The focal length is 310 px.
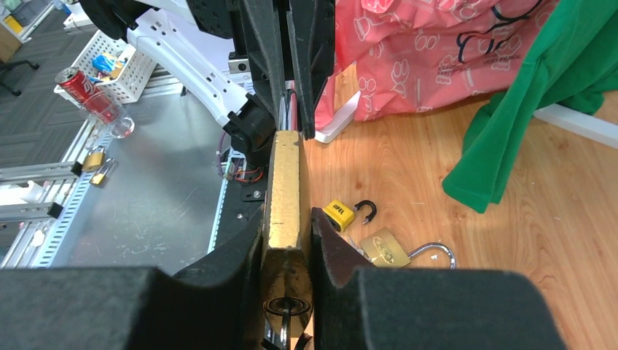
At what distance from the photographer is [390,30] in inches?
17.30

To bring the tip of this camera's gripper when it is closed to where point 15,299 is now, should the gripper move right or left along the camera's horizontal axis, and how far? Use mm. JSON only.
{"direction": "left", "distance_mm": 24}

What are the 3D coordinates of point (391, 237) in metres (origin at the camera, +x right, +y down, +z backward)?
(0.133, 0.100, -0.488)

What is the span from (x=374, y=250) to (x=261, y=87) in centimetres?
34.6

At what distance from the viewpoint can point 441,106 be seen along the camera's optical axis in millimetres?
593

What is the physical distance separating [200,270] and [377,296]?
0.053 meters

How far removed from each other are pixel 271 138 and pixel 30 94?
123.45 inches

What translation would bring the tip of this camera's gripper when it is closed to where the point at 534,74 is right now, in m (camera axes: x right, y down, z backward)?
(0.196, -0.102, -0.109)

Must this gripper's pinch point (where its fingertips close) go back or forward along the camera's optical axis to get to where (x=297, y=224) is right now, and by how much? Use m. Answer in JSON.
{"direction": "back", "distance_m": 0.061}

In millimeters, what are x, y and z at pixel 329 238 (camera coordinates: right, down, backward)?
(7, 21, -101)

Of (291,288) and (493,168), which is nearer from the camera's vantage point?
(291,288)

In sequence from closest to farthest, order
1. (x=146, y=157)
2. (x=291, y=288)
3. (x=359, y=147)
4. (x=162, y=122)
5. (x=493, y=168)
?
(x=291, y=288), (x=493, y=168), (x=359, y=147), (x=146, y=157), (x=162, y=122)

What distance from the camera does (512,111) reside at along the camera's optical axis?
0.275 meters

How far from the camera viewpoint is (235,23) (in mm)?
215

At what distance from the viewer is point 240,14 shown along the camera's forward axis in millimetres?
203

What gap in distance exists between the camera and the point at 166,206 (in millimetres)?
628

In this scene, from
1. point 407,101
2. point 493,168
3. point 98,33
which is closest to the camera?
point 493,168

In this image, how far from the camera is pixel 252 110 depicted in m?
0.522

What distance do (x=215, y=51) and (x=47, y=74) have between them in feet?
10.610

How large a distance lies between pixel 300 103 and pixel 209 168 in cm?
53.1

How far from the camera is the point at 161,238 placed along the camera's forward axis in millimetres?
587

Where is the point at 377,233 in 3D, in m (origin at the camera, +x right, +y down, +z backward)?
(0.113, 0.096, -0.498)

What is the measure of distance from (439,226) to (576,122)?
0.983 ft

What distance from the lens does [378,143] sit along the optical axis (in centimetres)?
61.0

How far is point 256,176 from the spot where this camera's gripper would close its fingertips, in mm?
475

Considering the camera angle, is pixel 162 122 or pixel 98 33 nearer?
pixel 162 122

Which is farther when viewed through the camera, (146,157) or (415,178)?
(146,157)
